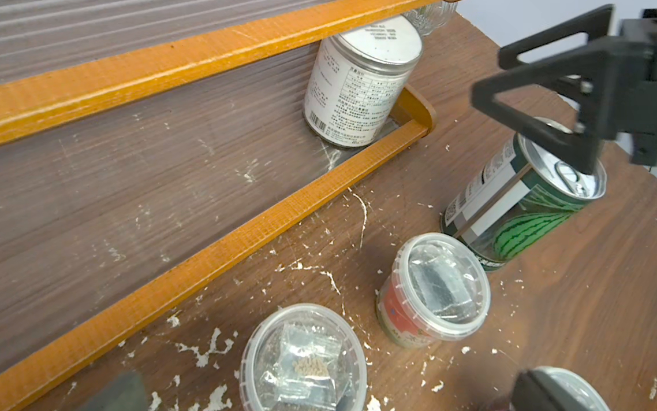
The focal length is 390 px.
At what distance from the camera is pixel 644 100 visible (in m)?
0.200

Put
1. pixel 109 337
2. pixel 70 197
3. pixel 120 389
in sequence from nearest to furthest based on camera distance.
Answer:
pixel 120 389 < pixel 109 337 < pixel 70 197

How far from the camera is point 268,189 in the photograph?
1.110ft

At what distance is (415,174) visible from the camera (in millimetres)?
411

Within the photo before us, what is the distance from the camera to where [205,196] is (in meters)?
0.320

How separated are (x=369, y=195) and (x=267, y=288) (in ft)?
0.439

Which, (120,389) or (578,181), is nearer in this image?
(120,389)

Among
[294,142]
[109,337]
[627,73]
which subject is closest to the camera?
[627,73]

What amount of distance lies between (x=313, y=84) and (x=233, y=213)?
0.410ft

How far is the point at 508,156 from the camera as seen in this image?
0.302 m

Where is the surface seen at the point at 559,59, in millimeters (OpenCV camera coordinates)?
(119, -71, 197)

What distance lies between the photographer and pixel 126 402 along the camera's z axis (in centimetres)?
9.5

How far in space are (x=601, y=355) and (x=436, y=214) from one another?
18.4 cm

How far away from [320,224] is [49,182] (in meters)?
0.211

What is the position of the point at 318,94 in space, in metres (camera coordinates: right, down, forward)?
(-0.009, -0.092, 0.336)

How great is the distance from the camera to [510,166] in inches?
11.81

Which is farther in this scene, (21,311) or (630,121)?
(21,311)

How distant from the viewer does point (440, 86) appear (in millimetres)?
512

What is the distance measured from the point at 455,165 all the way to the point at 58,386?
0.389 metres

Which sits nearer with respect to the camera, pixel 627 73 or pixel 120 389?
pixel 120 389

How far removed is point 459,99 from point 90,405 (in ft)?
1.674

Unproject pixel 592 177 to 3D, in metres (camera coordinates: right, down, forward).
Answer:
(0.201, -0.021, 0.299)

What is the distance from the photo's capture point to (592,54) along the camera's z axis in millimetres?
190
